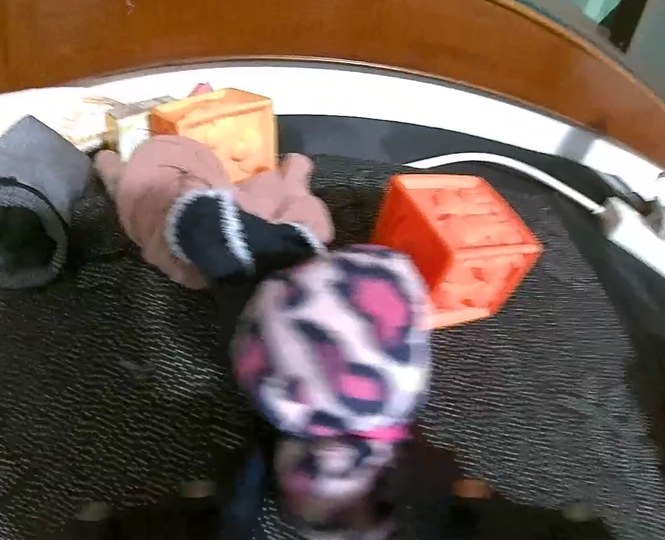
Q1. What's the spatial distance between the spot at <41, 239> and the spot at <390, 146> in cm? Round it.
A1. 26

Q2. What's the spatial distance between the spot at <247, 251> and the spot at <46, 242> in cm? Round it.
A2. 11

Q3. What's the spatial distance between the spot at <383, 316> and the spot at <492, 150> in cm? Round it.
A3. 34

